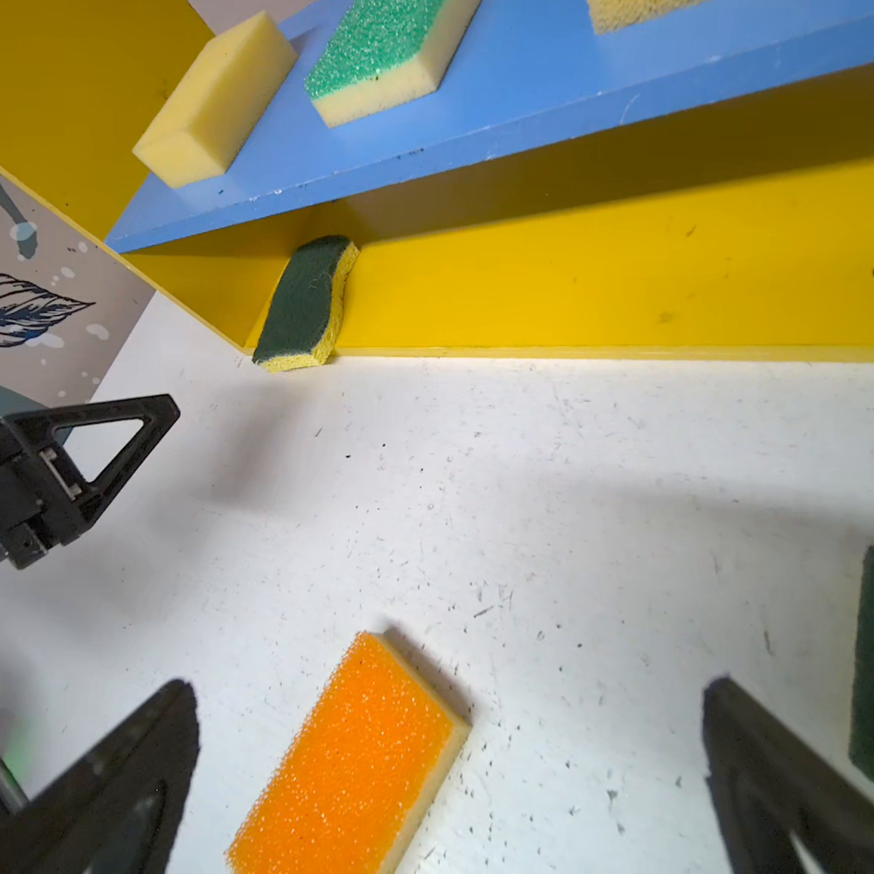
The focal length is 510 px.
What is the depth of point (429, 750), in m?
0.219
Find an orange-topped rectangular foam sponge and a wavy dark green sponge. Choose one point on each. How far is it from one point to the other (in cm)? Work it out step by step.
Orange-topped rectangular foam sponge: at (343, 803), depth ≈ 22.5 cm
Wavy dark green sponge: at (303, 317), depth ≈ 40.5 cm
Offset in the image plane ≈ 24.1 cm
Depth offset = 40.5 − 22.5 = 18.0 cm
Straight-line distance = √(offset in the image plane² + depth offset²) = √(24.1² + 18.0²) = 30.1 cm
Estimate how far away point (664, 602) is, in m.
0.216
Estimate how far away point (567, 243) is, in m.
0.320
